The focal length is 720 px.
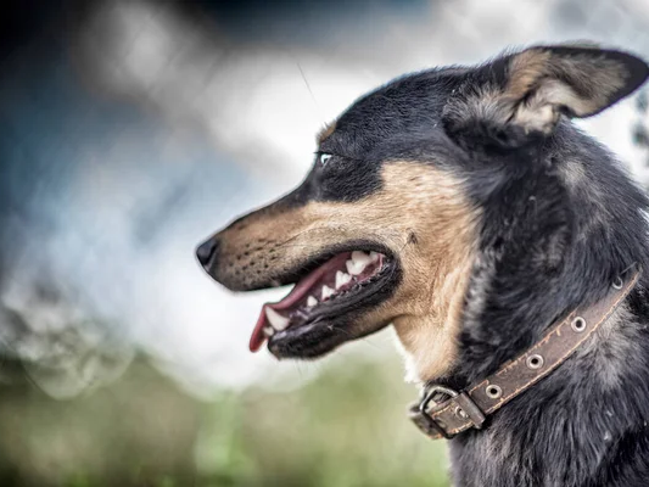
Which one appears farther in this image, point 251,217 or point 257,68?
point 257,68

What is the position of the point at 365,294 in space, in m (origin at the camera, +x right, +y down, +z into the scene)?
(0.14, 0.18, 2.52)

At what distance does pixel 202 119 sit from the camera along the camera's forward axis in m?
4.65

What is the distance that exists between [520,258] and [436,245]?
30 cm

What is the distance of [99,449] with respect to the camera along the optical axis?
4406 mm

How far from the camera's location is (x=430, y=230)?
2.46 m

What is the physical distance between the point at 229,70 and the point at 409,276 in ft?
8.31

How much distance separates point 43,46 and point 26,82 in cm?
25

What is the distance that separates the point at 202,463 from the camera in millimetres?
3614

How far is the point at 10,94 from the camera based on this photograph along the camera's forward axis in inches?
180

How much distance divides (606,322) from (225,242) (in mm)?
1383

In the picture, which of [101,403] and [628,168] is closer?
[628,168]

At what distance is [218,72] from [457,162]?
2521mm

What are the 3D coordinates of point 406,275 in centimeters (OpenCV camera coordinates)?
(28, 11, 250)

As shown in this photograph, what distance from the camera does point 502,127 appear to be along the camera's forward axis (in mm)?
2390

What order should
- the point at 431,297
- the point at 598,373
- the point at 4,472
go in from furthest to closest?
the point at 4,472
the point at 431,297
the point at 598,373

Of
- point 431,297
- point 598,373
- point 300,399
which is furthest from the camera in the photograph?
point 300,399

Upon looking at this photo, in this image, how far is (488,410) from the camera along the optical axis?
7.29 ft

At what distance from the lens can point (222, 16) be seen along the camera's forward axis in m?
4.48

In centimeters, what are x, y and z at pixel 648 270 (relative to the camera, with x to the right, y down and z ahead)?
(101, 9, 224)

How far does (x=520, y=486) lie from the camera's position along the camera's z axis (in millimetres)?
2154

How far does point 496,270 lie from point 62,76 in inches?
132

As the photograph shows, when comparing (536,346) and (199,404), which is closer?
(536,346)
